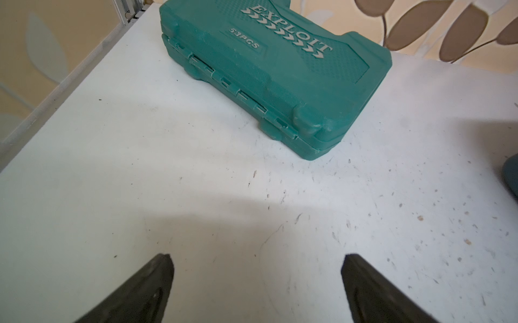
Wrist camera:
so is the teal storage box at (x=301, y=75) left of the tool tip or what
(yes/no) No.
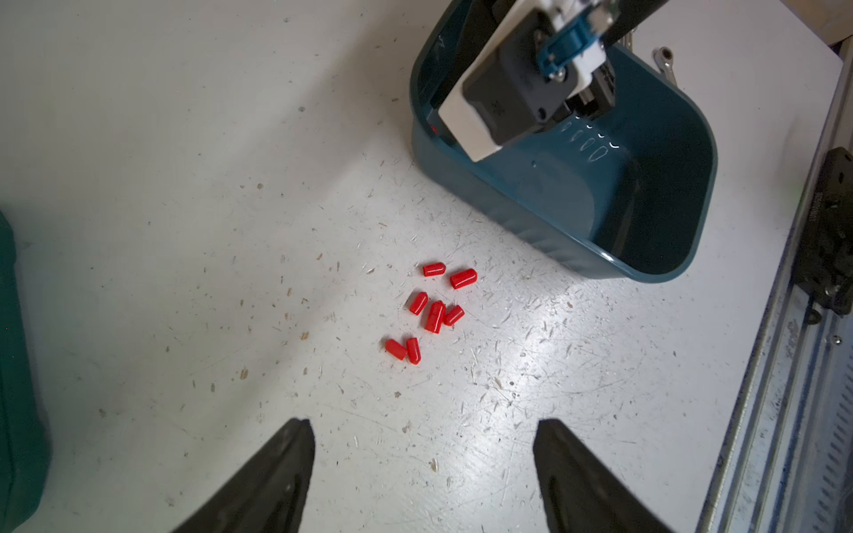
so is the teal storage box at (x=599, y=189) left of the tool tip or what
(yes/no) No.
